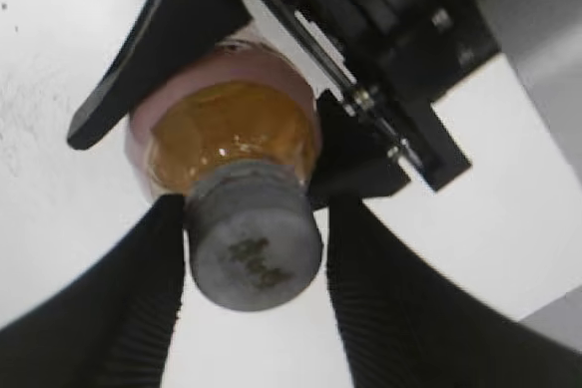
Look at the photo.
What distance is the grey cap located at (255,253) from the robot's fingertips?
Approx. 0.023 m.

